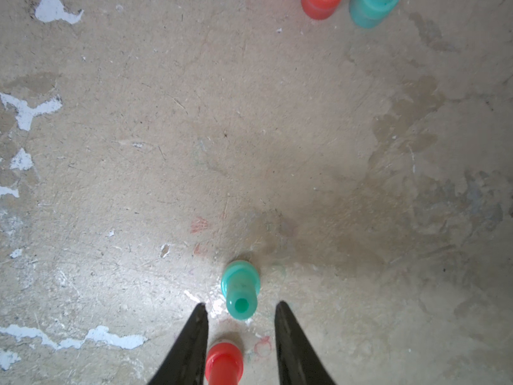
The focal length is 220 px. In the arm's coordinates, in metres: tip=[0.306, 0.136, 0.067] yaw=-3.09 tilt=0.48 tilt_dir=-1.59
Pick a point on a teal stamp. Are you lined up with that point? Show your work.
Teal stamp: pixel (240, 289)
Spot straight below the gripper: (239, 290)
Gap right in the picture ~ 0.000 m
Gap up in the picture ~ 0.000 m
Picture right, in the arm's axes = (cos(yaw), sin(yaw)) = (cos(-3.09), sin(-3.09)) = (-0.999, -0.052)
Picture up, in the arm's axes = (-sin(yaw), cos(yaw)) = (0.052, -0.999)
Move = gap right * picture right + gap up * picture up = 0.000 * (-0.999, -0.052) + 0.000 * (0.052, -0.999) = (0.000, 0.000) m
Target = tip + move = (0.306, 0.136) + (0.000, 0.000) = (0.306, 0.136) m
Distance to move = sqrt(0.000**2 + 0.000**2) = 0.000 m
Lined up (within 0.02 m)? 0.000 < 0.02, so yes
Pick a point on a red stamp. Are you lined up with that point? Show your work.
Red stamp: pixel (224, 363)
Spot straight below the gripper: (239, 290)
Gap right in the picture ~ -0.010 m
Gap up in the picture ~ -0.051 m
Picture right, in the arm's axes = (cos(yaw), sin(yaw)) = (cos(-3.09), sin(-3.09)) = (-0.999, -0.052)
Picture up, in the arm's axes = (-sin(yaw), cos(yaw)) = (0.052, -0.999)
Move = gap right * picture right + gap up * picture up = -0.010 * (-0.999, -0.052) + (-0.051) * (0.052, -0.999) = (0.007, 0.051) m
Target = tip + move = (0.306, 0.136) + (0.007, 0.051) = (0.313, 0.187) m
Distance to move = sqrt(0.007**2 + 0.051**2) = 0.051 m
Lined up (within 0.02 m)? 0.051 >= 0.02, so no
